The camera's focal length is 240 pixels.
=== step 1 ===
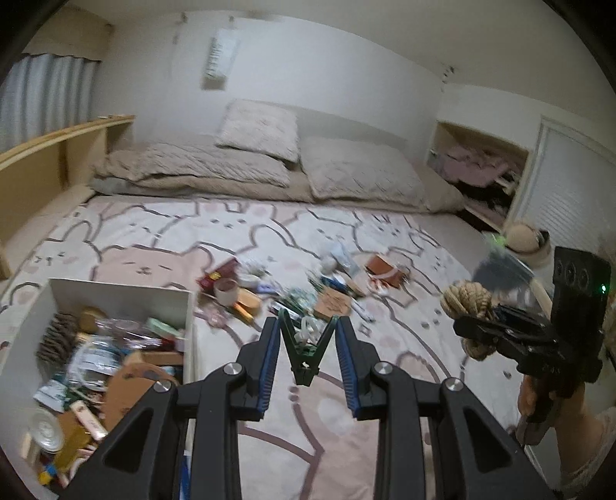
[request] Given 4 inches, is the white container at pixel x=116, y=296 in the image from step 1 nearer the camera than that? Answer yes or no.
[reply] No.
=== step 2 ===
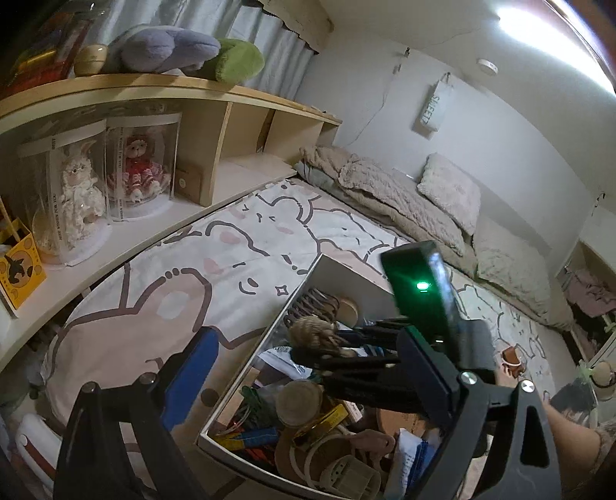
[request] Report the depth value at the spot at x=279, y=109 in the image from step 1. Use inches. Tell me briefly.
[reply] 39.4 inches from the camera.
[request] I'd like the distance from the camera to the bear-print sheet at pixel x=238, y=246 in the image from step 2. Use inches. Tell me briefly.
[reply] Roughly 18.5 inches.
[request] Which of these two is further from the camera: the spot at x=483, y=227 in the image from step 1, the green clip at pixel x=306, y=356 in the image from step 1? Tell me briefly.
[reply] the spot at x=483, y=227 in the image from step 1
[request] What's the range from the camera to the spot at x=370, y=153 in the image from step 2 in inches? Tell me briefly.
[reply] Approximately 48.5 inches.
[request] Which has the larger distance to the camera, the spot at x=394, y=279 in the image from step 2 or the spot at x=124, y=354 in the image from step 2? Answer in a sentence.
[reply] The spot at x=124, y=354 in the image from step 2 is more distant.
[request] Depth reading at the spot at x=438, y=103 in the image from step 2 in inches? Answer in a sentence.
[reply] It's 34.2 inches away.
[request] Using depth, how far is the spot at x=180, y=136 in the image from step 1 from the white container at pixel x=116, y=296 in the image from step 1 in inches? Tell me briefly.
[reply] About 44.5 inches.
